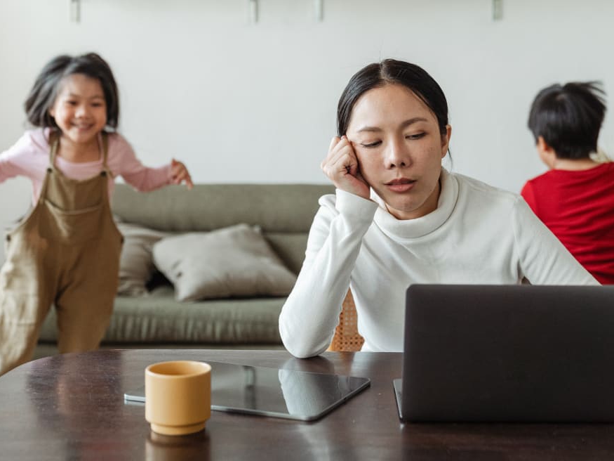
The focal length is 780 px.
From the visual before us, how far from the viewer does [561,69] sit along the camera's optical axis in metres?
3.79

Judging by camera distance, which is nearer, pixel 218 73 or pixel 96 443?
pixel 96 443

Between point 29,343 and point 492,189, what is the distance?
1.63m

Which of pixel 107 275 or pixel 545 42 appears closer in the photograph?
pixel 107 275

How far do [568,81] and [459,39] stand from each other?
0.56 meters

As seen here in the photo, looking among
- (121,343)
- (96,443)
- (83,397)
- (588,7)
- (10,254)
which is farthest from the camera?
(588,7)

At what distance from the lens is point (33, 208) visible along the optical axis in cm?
250

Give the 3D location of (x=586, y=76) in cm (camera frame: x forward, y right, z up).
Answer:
(378, 135, 74)

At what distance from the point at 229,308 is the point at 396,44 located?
1602 millimetres

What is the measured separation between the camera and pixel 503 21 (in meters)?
3.79

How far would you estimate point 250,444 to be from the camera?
874 mm

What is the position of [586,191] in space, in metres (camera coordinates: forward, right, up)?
(2.14, 0.77, 0.11)

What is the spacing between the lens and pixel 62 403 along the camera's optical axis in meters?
1.03

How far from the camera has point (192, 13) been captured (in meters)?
3.83

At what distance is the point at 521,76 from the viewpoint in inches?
150

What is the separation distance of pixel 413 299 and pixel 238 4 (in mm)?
3196

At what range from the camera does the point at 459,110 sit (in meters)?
3.85

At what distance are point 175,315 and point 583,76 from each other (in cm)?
226

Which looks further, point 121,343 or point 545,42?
point 545,42

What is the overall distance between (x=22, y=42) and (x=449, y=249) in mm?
3073

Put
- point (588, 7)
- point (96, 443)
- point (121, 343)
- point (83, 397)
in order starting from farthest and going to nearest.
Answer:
point (588, 7) → point (121, 343) → point (83, 397) → point (96, 443)

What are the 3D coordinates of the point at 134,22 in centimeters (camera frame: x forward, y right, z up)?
(384, -85, 102)

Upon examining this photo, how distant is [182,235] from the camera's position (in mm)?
3576
